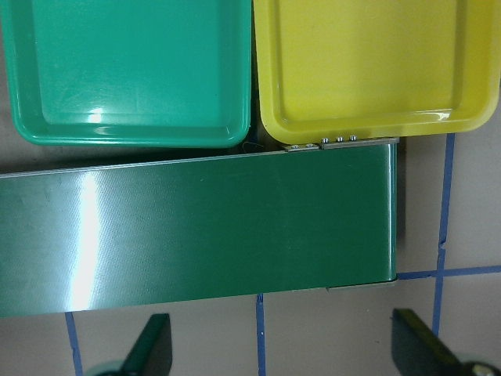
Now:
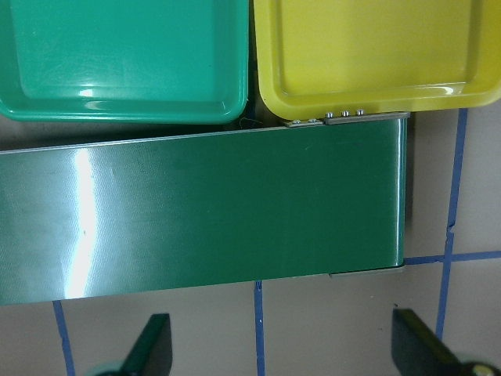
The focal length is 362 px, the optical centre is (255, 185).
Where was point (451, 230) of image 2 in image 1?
[442, 247]
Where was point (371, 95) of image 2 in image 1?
[364, 121]
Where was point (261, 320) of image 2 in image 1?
[262, 333]
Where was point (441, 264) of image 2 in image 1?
[434, 279]
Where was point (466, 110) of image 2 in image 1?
[454, 135]
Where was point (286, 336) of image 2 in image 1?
[287, 348]
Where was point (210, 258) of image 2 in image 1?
[215, 273]
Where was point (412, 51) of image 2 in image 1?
[402, 81]
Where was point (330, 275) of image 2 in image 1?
[328, 289]
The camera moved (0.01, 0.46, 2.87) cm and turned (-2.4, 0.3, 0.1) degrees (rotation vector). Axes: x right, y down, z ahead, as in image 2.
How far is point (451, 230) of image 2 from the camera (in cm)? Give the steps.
In image 1: (442, 247)
Lens distortion: small
Without the rotation = (442, 247) rotated by (2.4, -0.3, -0.1) degrees = (439, 231)
Shift in x = 439 - 451 = -12 px
Pixels from centre = 439 - 255 = 184 px
Depth = (focal length * move right - pixels from centre * move ahead) / shift = (362 * 0.01 - 184 * 2.87) / (-12) = (3.62 - 528.08) / (-12) = -524.46 / (-12) = 43.7 cm
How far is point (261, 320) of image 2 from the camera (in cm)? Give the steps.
In image 1: (262, 333)
Lens distortion: small
Without the rotation = (262, 333) rotated by (2.4, -0.3, -0.1) degrees = (260, 316)
Shift in y = 316 - 320 = -4 px, too small to triangulate
Estimated depth ≈ 45.7 cm
